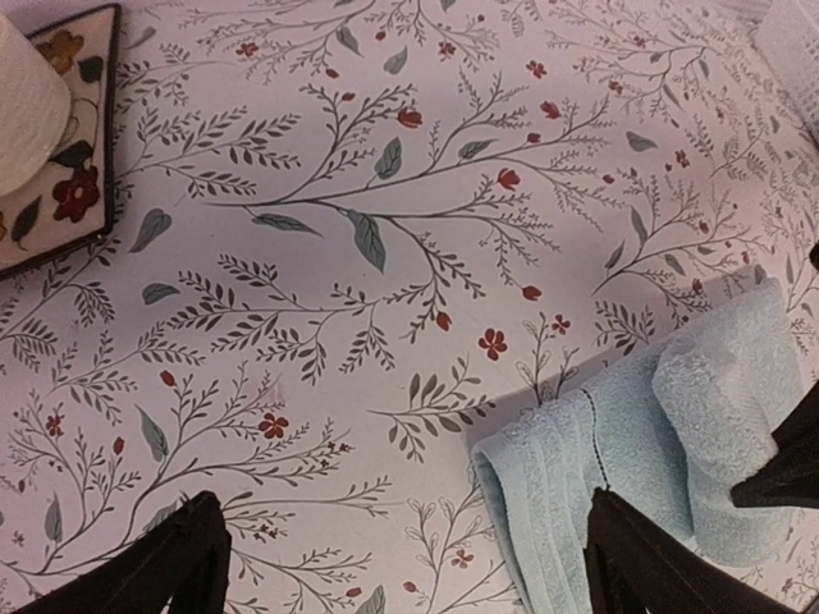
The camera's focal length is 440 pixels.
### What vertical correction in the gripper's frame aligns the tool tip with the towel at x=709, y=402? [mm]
down: 33 millimetres

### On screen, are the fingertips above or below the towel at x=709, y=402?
below

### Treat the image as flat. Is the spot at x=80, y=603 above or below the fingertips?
below

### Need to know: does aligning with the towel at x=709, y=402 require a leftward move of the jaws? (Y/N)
N

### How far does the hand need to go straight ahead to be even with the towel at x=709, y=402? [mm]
74 millimetres

